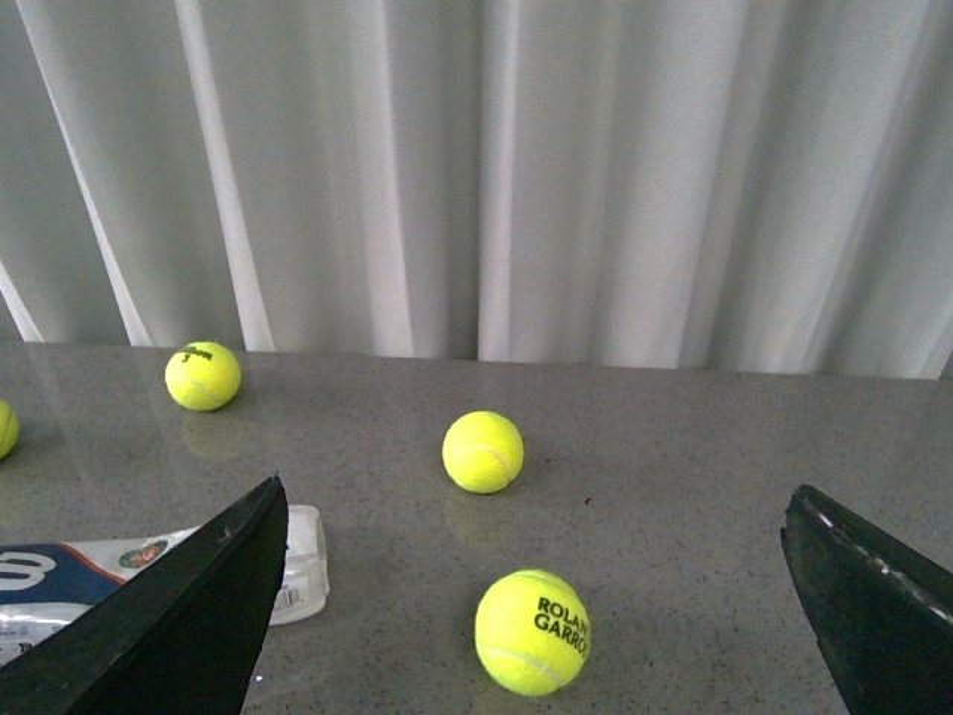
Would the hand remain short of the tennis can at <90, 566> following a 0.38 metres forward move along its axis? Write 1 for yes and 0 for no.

0

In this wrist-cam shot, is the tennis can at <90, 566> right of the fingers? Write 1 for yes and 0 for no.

0

